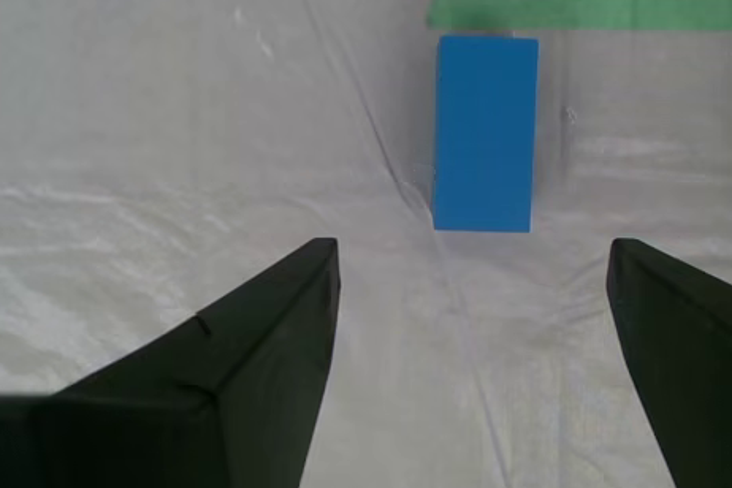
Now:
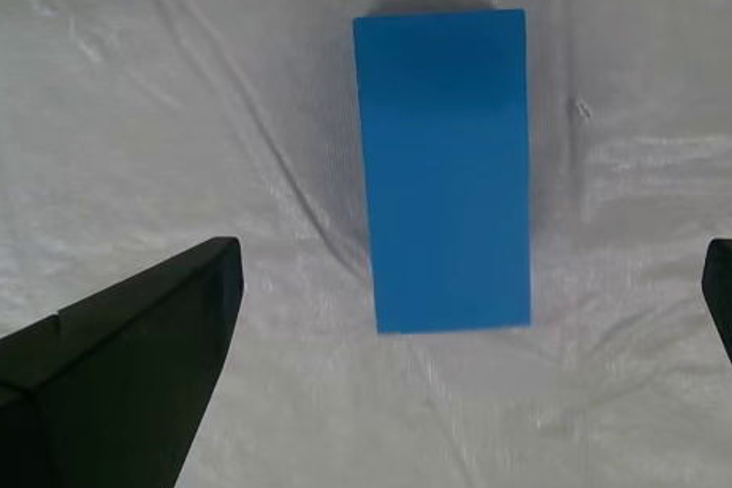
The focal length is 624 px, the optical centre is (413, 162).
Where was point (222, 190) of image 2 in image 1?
[335, 146]
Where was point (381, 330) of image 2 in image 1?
[437, 229]
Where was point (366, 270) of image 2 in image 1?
[422, 209]
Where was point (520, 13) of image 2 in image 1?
[535, 42]
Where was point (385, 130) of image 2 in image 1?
[453, 105]
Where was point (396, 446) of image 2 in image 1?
[429, 342]
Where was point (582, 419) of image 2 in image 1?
[559, 334]
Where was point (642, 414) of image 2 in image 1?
[602, 334]
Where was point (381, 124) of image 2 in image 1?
[450, 101]
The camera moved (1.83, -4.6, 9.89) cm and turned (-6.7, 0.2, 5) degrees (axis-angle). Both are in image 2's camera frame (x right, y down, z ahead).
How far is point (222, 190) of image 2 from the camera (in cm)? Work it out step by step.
Match in image 1: (335, 146)
Lens distortion: small
Without the rotation = (335, 146) rotated by (6.7, -0.2, -5) degrees = (328, 80)
Disparity in y = 80 − 190 = -110 px
Pixels from centre = 80 − 162 = -82 px
Depth = (focal length × move down − pixels from centre × move ahead) ÷ disparity = (624 × (-4.6) − (-82) × 9.89) ÷ (-110) = (-2870.4 − (-810.98)) ÷ (-110) = -2059.42 ÷ (-110) = 18.7 cm
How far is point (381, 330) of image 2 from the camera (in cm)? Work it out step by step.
Match in image 1: (437, 229)
Lens distortion: small
Without the rotation = (437, 229) rotated by (6.7, -0.2, -5) degrees = (437, 154)
Disparity in y = 154 − 330 = -176 px
Pixels from centre = 154 − 162 = -8 px
Depth = (focal length × move down − pixels from centre × move ahead) ÷ disparity = (624 × (-4.6) − (-8) × 9.89) ÷ (-176) = (-2870.4 − (-79.12)) ÷ (-176) = -2791.28 ÷ (-176) = 15.9 cm
